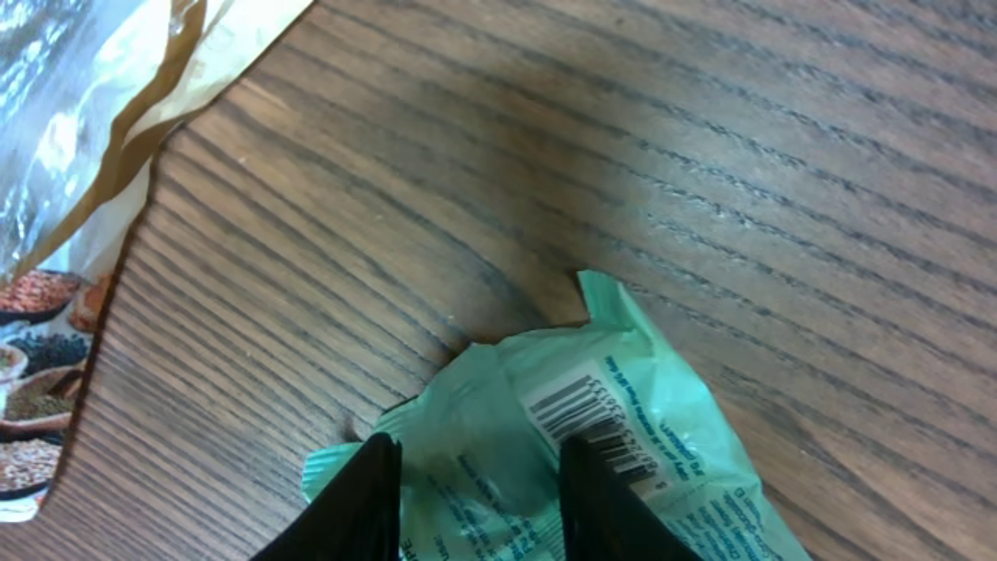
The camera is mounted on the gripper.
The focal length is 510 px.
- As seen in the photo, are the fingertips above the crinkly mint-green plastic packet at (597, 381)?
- No.
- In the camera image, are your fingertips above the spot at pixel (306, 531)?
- Yes.
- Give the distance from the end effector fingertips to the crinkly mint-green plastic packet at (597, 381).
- 0.026 m.
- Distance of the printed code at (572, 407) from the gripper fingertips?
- 0.020 m.
